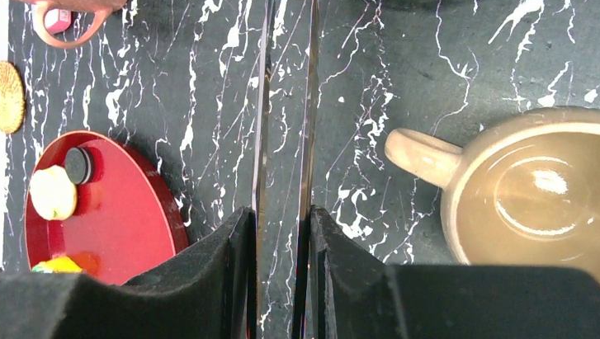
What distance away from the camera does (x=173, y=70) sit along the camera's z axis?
36.4cm

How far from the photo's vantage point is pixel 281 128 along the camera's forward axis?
0.308m

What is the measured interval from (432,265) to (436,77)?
0.776 ft

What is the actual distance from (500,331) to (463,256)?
0.148 m

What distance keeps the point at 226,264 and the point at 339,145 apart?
0.204 metres

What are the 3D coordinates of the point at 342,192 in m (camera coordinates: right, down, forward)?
(0.034, 0.018, 0.286)

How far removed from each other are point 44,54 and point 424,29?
0.492 meters

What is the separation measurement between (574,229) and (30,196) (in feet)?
1.921

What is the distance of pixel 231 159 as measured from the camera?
0.337 metres

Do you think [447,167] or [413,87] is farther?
[413,87]

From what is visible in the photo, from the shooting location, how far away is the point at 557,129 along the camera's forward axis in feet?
0.468

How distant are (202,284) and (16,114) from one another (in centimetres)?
60.5

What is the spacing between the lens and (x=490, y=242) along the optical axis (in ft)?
0.689

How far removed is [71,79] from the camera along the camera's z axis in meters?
0.451

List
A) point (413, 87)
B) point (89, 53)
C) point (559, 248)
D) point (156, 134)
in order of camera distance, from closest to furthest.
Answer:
point (559, 248) → point (413, 87) → point (156, 134) → point (89, 53)

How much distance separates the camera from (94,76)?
0.427m

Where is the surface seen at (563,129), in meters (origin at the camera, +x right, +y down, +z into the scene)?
(0.105, -0.016, 0.141)

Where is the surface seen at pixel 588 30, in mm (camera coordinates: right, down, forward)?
(165, -80, 204)

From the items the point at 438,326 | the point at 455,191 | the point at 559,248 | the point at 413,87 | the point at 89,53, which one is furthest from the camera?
the point at 89,53

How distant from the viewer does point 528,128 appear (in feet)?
0.486

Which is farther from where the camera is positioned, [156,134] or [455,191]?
[156,134]

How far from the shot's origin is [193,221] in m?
0.368
